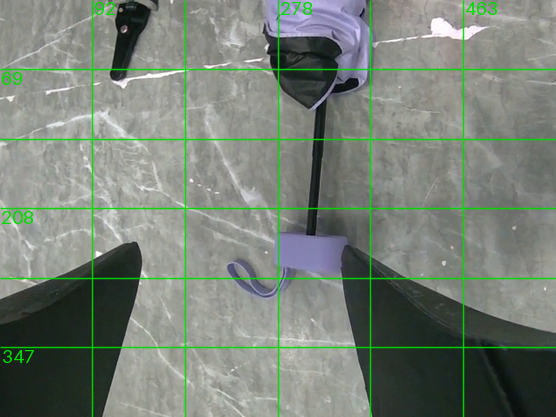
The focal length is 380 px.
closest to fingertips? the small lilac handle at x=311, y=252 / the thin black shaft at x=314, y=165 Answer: the small lilac handle
